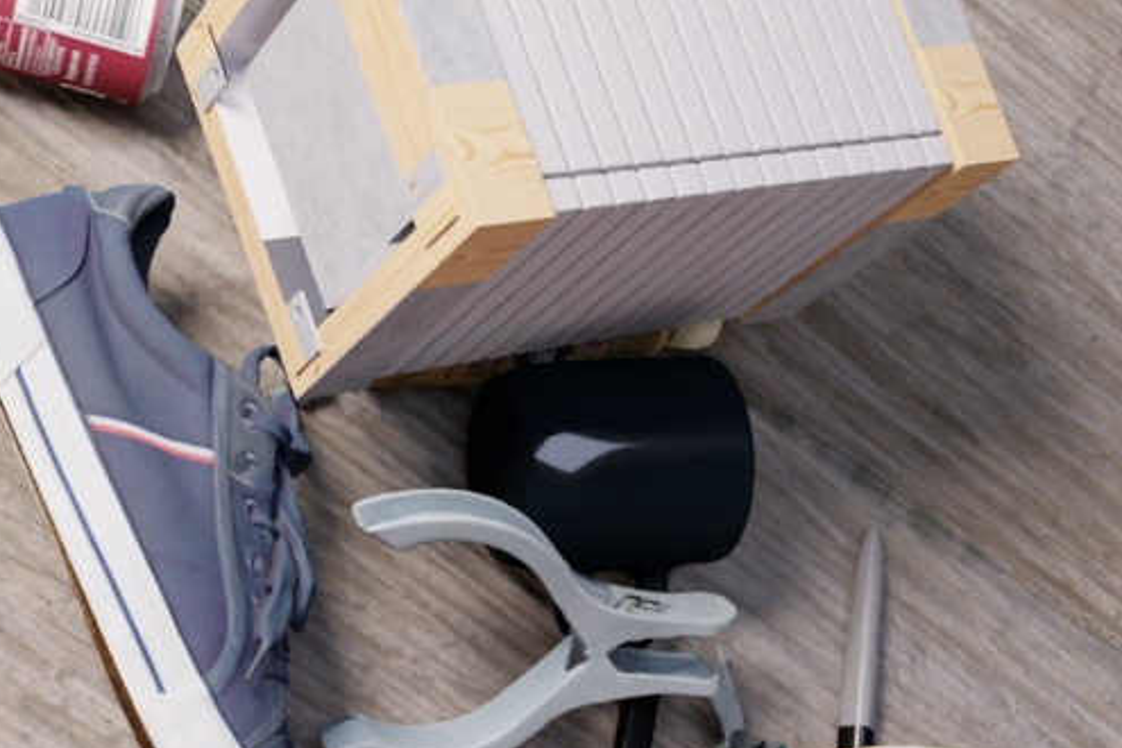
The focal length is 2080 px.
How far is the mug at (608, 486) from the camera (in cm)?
84.1
